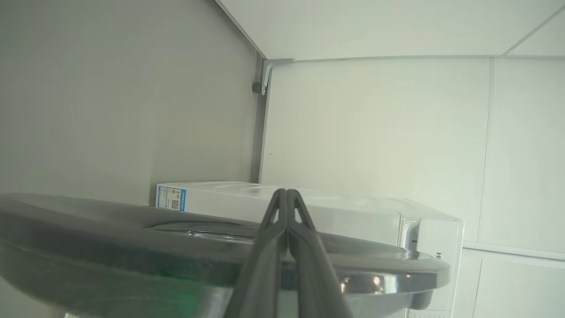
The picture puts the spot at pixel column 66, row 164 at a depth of 42.3cm.
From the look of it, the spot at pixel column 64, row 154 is 42.0cm from the camera.
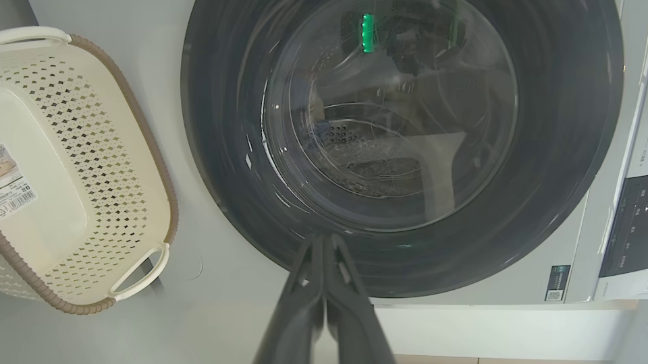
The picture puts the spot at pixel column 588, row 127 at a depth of 31.9cm.
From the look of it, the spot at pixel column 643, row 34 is 29.8cm from the camera.
